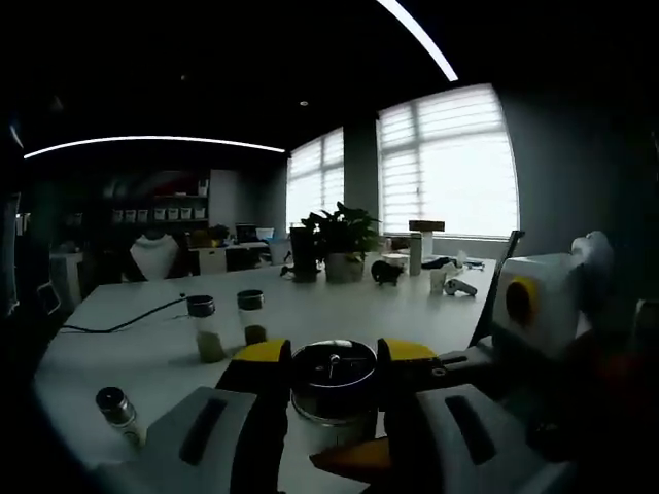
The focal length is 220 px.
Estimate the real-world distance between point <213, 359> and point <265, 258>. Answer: Straight line: 2.380 meters.
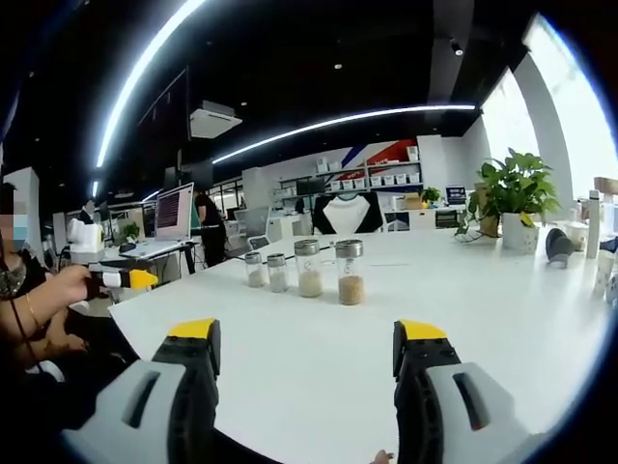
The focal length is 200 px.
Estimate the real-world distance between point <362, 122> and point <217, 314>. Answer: Straight line: 4.848 meters.
